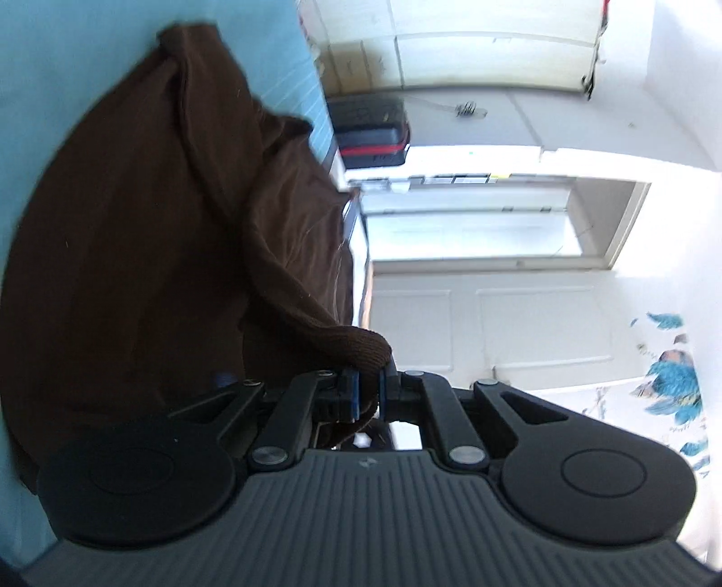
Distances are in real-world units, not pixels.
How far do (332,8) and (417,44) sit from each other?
0.508 metres

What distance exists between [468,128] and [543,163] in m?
0.418

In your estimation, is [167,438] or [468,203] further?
[468,203]

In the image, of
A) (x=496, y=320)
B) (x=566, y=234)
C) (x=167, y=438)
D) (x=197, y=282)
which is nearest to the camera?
(x=167, y=438)

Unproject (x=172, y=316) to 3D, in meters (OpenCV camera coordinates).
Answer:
(-0.146, 0.023, 0.220)

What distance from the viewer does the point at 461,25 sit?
136.7 centimetres

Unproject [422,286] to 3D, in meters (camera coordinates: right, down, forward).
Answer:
(0.347, 0.008, 2.166)

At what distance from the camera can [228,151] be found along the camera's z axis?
0.947ft

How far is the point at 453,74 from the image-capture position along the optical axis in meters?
1.676

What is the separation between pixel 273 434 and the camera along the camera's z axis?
7.0cm

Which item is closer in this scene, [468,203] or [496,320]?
[496,320]

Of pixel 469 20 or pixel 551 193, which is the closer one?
pixel 469 20

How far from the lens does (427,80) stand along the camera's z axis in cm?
173.3

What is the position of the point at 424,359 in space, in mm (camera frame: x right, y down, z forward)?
(316, 423, 1875)

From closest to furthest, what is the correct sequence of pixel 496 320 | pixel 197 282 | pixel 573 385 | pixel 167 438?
pixel 167 438 → pixel 197 282 → pixel 573 385 → pixel 496 320

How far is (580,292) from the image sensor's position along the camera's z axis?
6.255 ft

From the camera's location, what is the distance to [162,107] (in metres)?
0.192

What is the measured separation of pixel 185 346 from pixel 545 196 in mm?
3114

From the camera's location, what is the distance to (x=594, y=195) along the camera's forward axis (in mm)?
2190

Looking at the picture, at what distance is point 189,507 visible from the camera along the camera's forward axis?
0.148ft

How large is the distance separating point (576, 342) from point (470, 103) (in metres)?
1.529

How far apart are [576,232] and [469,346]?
1.496m

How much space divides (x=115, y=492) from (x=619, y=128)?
7.345ft
